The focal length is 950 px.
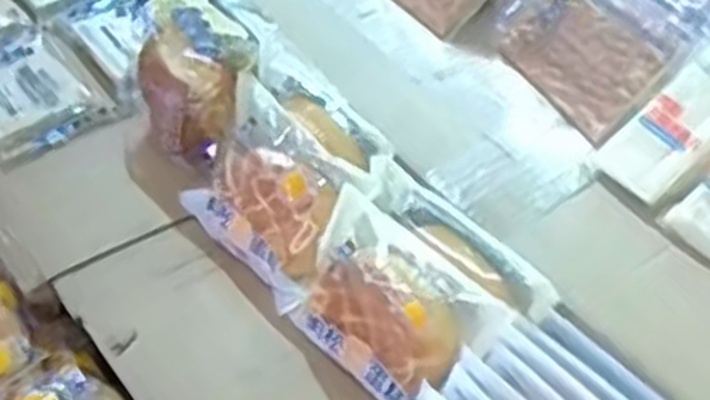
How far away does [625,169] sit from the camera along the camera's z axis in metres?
0.683

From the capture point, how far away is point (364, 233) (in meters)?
0.642

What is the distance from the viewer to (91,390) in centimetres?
65.9

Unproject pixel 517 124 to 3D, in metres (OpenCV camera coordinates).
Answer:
(0.120, -0.057, 0.727)

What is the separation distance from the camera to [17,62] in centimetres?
84.1

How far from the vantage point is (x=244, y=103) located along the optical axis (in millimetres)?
716

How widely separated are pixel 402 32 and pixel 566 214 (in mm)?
232

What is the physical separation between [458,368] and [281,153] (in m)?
0.214

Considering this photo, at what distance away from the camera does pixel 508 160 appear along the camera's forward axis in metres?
0.700

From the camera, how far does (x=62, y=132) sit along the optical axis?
0.807 metres

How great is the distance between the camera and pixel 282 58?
2.499ft

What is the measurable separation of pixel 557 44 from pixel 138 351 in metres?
0.396

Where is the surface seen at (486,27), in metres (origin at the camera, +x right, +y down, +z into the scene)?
(0.106, -0.142, 0.793)

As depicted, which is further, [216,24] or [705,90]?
[216,24]

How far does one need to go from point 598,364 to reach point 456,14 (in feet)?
1.089

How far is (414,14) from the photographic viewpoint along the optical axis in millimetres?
816

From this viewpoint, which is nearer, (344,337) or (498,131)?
(344,337)

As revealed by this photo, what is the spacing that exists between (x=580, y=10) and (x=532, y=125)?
0.329 feet

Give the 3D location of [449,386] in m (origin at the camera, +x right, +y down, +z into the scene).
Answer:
(0.056, 0.112, 0.576)

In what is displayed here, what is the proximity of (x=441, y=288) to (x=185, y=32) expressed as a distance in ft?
0.982
